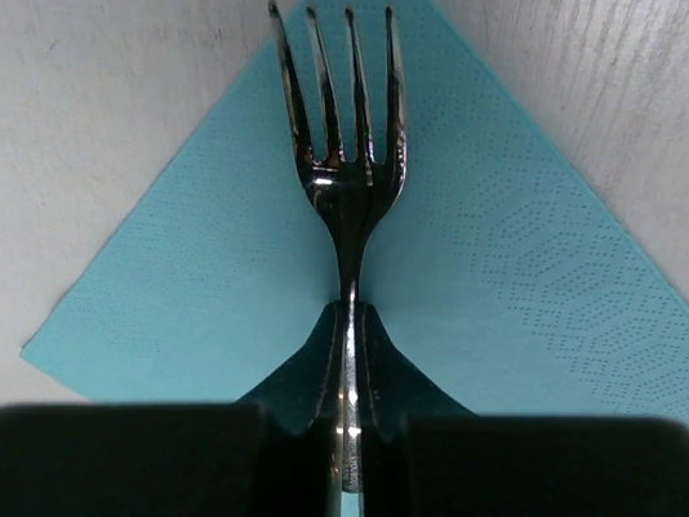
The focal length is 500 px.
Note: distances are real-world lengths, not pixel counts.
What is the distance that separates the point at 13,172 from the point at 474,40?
13.1cm

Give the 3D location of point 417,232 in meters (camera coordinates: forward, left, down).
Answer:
(0.129, -0.019, -0.007)

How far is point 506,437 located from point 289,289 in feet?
0.394

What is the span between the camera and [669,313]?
128 millimetres

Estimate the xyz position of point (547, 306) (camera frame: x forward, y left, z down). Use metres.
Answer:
(0.135, -0.055, 0.013)

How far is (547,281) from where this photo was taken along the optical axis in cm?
13.0

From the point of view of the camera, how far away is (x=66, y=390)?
208 mm

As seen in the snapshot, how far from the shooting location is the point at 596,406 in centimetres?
15.3

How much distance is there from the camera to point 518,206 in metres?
0.120

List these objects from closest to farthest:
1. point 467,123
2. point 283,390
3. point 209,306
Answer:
point 283,390
point 467,123
point 209,306

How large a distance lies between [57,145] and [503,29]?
0.383 ft

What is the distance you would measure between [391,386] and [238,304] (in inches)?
3.25

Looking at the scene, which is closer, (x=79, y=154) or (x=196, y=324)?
(x=79, y=154)

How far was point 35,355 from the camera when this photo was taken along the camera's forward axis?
7.77 inches

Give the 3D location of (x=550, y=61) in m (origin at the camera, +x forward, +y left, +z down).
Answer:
(0.100, -0.041, -0.040)

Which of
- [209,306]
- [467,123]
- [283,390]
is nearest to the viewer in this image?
[283,390]

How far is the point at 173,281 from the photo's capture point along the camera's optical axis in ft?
0.518

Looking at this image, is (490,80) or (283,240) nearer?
(490,80)

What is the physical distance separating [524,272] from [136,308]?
0.406 ft

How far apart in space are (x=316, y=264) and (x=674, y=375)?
0.349ft

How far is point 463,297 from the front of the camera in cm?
13.9

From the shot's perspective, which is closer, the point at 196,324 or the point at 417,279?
the point at 417,279

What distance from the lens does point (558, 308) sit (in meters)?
0.135
